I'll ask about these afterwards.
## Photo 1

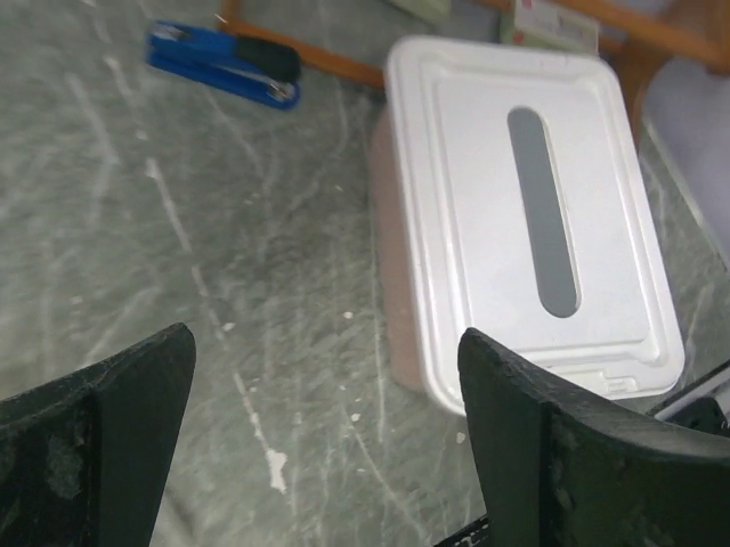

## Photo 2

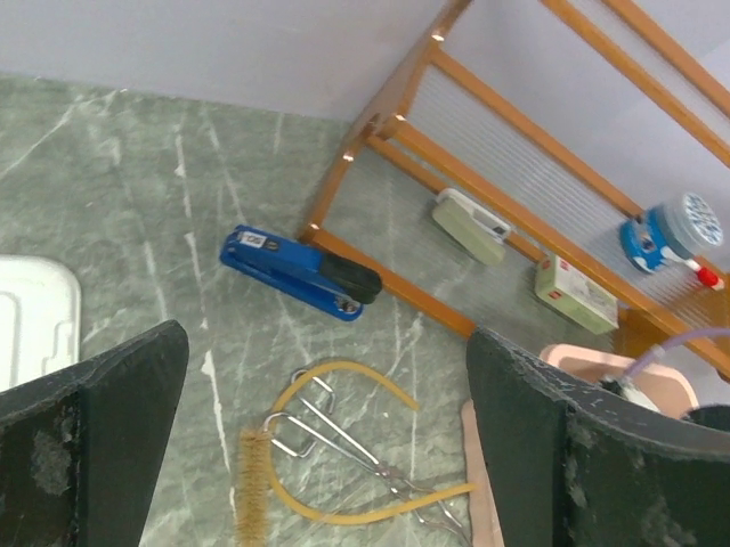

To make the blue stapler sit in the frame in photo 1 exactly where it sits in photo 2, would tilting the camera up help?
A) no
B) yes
B
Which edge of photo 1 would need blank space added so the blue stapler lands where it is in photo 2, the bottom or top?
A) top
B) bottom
A
